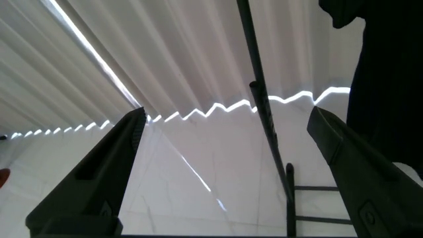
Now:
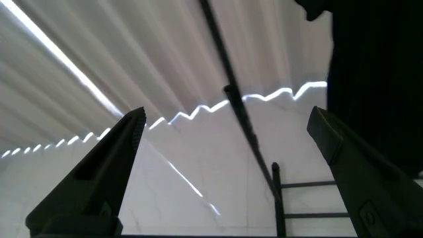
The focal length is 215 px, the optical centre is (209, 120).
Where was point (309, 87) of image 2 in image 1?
[331, 92]
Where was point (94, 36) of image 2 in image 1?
[120, 26]
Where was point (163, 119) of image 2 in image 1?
[178, 114]
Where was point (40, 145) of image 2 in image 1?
[59, 129]
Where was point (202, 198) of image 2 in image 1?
[211, 193]
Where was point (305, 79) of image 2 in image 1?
[328, 83]
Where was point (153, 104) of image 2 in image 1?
[169, 97]
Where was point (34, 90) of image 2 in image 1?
[58, 75]
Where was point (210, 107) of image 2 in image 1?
[226, 106]
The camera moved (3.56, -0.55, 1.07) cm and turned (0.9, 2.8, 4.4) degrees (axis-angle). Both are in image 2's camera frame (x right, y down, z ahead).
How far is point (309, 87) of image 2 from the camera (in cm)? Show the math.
Same point in image 1: (331, 92)
Lens distortion: small
Without the rotation = (331, 92) rotated by (-0.9, -2.8, -4.4) degrees = (315, 87)
Parallax in x = 315 - 309 = 6 px, too small to triangulate
Estimated depth ≈ 129.4 cm
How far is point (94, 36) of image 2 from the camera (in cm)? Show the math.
Same point in image 1: (120, 26)
Lens distortion: small
Without the rotation = (120, 26) rotated by (-0.9, -2.8, -4.4) degrees = (101, 36)
Parallax in x = 101 - 94 = 7 px, too small to triangulate
Estimated depth ≈ 115.9 cm
